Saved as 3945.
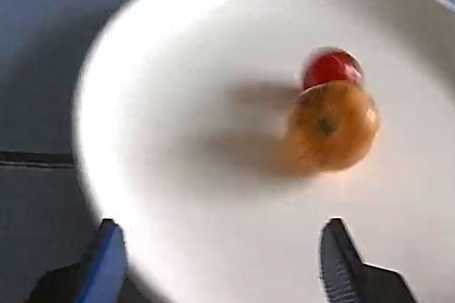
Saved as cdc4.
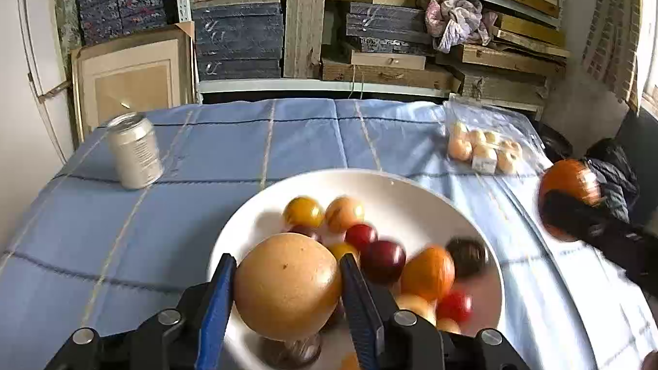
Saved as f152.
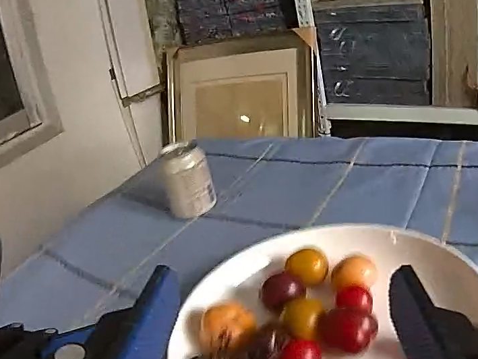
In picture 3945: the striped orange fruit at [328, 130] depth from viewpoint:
18.5 centimetres.
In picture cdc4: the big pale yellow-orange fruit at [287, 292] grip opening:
3.9 centimetres.
